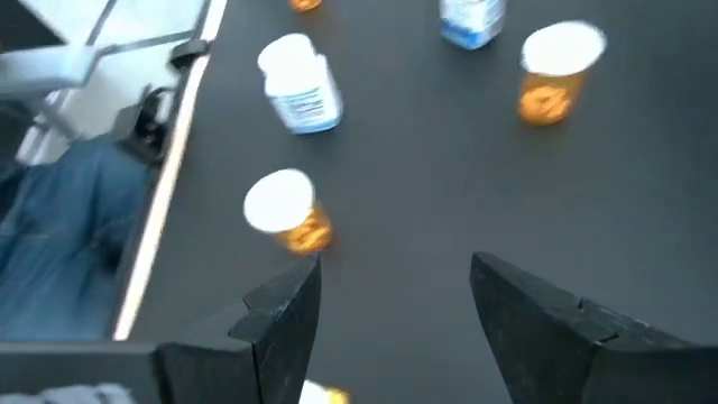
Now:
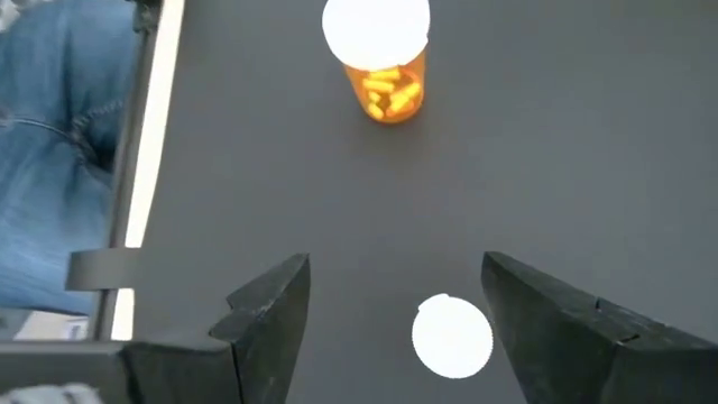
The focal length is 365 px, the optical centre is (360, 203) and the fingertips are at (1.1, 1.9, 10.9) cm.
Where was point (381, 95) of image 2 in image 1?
[302, 234]
